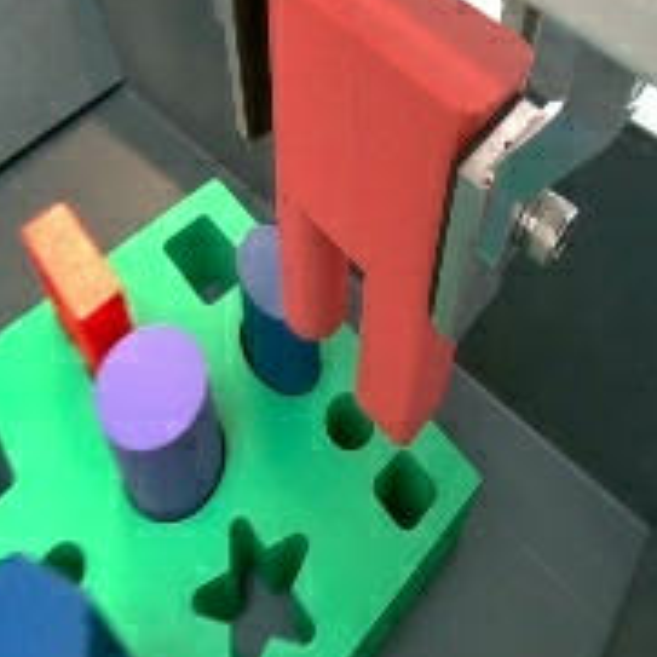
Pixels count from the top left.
- what's the real distance the spot at pixel (299, 99) to the spot at pixel (230, 422)
- Around 18.6 centimetres.
- what's the real distance the spot at pixel (186, 237) to the spot at pixel (313, 448)
- Around 14.6 centimetres.
- what's the real distance the spot at pixel (470, 640) to the spot at pixel (488, 622)
- Around 1.3 centimetres.
- How far away from the viewer does the spot at pixel (299, 99) sit?
- About 13.8 centimetres.
- Report the depth value at the spot at pixel (186, 237).
- It's roughly 37.0 centimetres from the lens.
- Compute the depth of the spot at pixel (230, 422) in camera coordinates.
- Close to 30.0 centimetres.
- What's the camera depth reading for the spot at pixel (488, 622)?
- 30.3 centimetres, roughly.
- What's the depth to the spot at pixel (313, 448)?
- Close to 29.4 centimetres.
